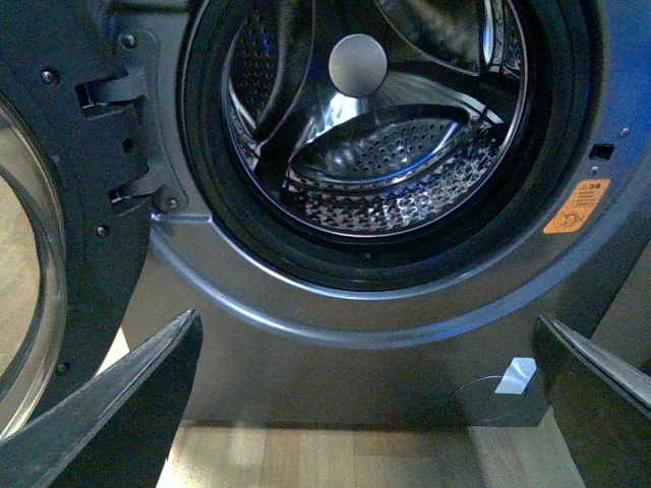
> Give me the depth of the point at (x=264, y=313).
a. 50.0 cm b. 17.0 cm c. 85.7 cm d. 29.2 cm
a.
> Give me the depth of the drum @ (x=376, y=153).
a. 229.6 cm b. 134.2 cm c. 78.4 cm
c.
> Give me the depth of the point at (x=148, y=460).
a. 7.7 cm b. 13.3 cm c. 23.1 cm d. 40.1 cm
a.
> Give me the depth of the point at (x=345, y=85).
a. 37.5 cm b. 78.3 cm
b.
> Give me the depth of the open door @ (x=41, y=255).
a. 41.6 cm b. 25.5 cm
b.
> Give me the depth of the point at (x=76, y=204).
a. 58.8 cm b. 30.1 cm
b.
